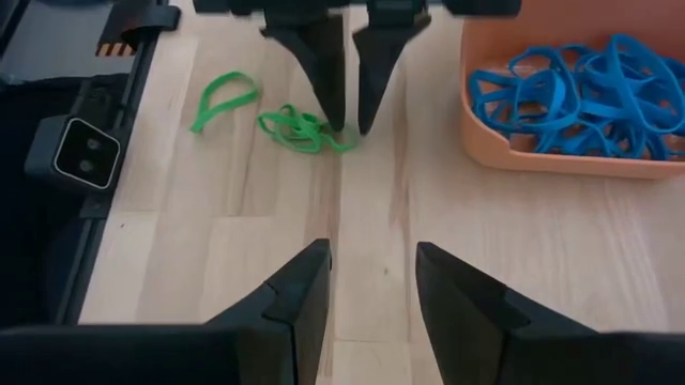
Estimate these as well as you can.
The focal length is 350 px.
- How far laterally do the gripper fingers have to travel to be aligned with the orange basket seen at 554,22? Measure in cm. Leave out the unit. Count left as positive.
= -12.5
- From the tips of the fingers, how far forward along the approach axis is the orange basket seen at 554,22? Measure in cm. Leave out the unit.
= 15.1
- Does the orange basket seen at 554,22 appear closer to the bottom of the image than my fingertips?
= no
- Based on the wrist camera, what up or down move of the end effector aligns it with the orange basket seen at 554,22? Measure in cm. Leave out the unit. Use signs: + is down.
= -8.1
